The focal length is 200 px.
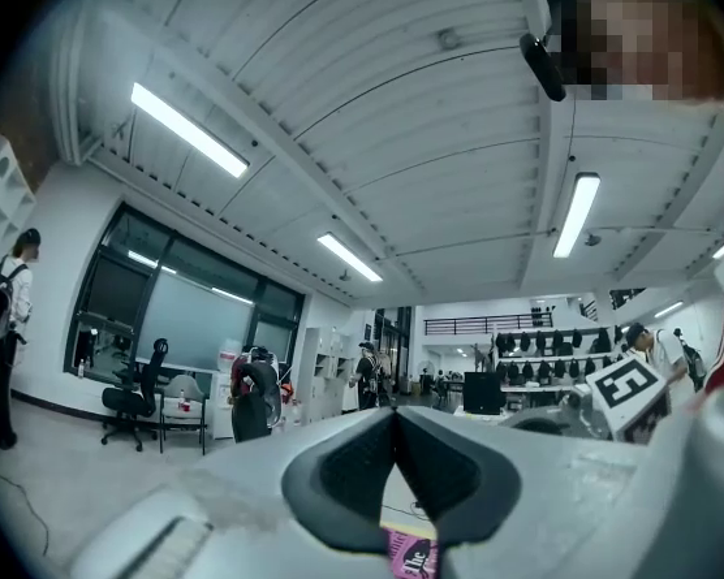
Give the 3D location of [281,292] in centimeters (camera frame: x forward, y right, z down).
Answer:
(386.9, -160.8, 3.8)

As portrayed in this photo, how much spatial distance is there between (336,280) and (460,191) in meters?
2.916

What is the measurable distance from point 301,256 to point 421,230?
6.753ft

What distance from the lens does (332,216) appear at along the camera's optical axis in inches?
92.36

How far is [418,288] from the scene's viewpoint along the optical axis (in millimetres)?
3575

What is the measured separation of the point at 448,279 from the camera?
10.812 feet

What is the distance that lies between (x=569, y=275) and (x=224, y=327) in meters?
5.818

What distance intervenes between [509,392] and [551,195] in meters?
2.411

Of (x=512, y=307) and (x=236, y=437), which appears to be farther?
(x=512, y=307)

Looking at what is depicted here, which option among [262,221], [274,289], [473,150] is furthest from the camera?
[274,289]

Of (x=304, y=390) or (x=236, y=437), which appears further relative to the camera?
(x=304, y=390)

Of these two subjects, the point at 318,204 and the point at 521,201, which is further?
the point at 318,204

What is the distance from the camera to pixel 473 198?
67.14 inches

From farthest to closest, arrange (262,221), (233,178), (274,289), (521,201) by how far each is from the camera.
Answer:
(274,289) → (262,221) → (233,178) → (521,201)

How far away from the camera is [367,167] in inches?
65.11

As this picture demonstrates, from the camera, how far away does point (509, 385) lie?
6.488 feet

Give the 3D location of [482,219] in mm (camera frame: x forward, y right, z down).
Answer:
(1909, 1322, -820)

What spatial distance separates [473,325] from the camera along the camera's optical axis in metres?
4.609

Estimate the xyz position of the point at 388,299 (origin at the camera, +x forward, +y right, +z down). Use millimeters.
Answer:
(4237, 579, 226)

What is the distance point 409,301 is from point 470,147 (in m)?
3.089

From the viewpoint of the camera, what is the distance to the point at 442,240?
2.390m

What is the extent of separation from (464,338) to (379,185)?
432.5cm

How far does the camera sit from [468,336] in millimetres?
4520
